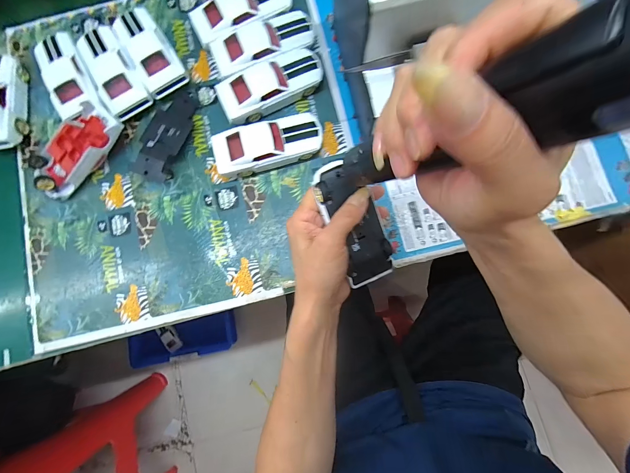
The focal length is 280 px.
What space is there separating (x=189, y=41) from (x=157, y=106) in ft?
0.341

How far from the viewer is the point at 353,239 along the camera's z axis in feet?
0.916

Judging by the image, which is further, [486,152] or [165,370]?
[165,370]

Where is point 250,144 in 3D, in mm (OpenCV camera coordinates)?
(-75, -106, 322)

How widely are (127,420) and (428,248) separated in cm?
105.4

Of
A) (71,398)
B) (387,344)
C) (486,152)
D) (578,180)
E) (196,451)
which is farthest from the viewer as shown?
(196,451)

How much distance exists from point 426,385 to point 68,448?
912 millimetres

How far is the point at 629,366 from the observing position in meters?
0.218

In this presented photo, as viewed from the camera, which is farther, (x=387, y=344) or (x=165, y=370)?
(x=165, y=370)

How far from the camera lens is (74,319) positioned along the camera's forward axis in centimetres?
34.1

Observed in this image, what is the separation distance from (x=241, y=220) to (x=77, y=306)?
22.8 centimetres

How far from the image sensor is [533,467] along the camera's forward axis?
283 millimetres

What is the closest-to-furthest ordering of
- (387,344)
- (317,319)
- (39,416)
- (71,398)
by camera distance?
1. (317,319)
2. (387,344)
3. (39,416)
4. (71,398)

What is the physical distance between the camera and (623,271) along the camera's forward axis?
52.5 cm

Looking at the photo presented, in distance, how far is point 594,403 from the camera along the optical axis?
23.4cm

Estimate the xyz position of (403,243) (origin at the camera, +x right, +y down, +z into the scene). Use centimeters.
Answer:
(10.5, 0.8, 33.0)

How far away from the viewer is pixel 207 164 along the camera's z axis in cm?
35.8

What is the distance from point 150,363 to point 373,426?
92.0cm

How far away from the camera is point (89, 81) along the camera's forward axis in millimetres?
344

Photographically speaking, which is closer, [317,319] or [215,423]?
[317,319]

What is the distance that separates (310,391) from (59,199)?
0.384 metres

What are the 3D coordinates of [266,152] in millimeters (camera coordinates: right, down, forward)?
(-56, -97, 322)

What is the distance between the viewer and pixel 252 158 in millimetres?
324
